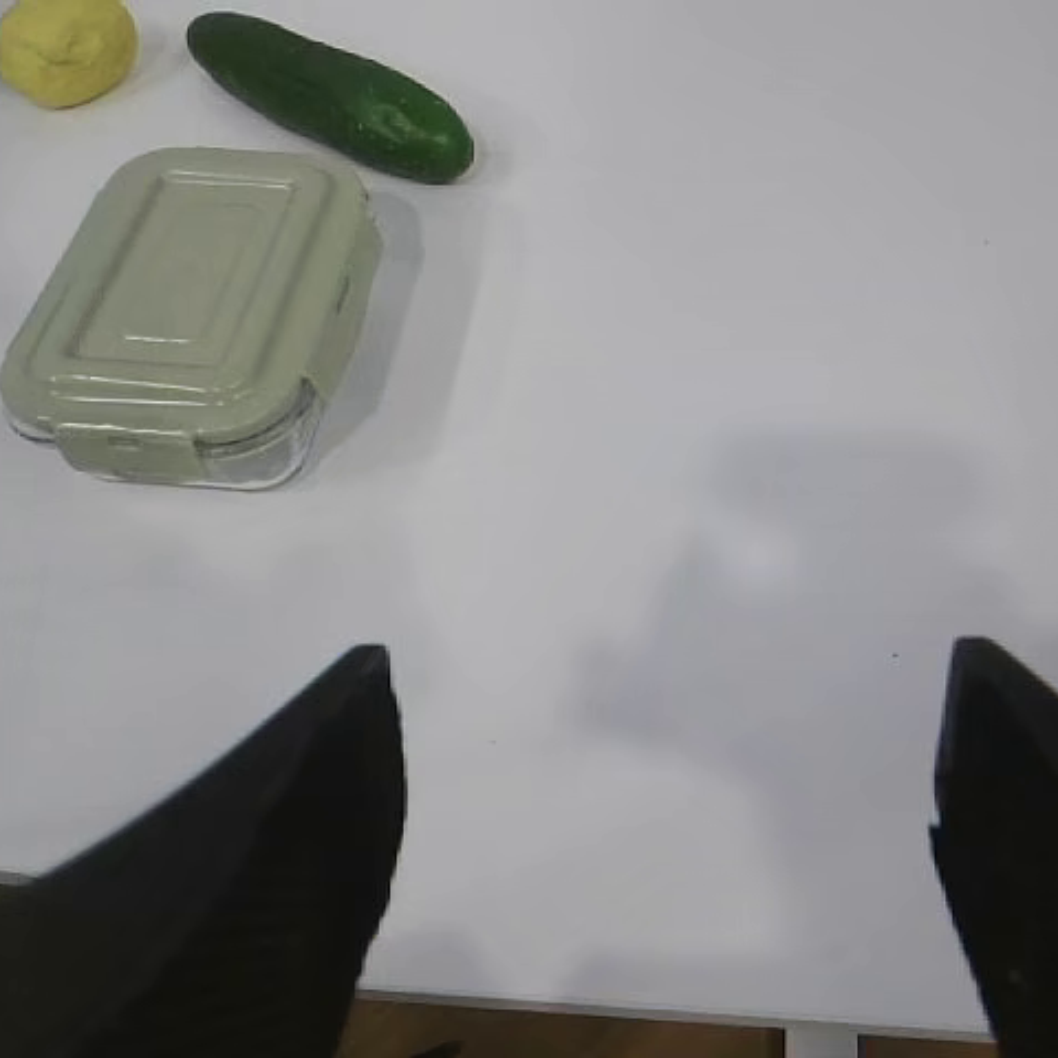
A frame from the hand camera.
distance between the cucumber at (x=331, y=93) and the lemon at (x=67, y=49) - 13.5 cm.
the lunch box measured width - 10.9 cm.
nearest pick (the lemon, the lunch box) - The lunch box.
